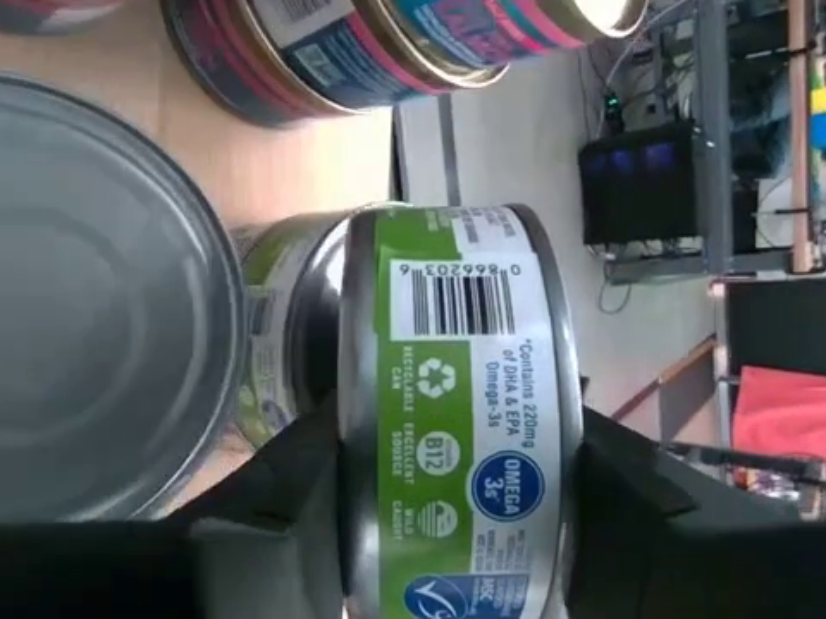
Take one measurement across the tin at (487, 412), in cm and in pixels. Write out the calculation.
True size ≈ 3.4 cm
Edges: (339, 412), (580, 412)
Size in pixels = 580 - 339 = 241 px
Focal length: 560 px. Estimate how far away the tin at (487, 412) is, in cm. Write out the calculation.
Distance = focal length * true size / size in pixels = 560 * 3.4 / 241 = 7.9 cm
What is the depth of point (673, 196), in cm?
229.6
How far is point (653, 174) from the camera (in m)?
2.332
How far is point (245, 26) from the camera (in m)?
0.168
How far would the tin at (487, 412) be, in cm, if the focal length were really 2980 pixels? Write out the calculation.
Distance = focal length * true size / size in pixels = 2980 * 3.4 / 241 = 42.0 cm
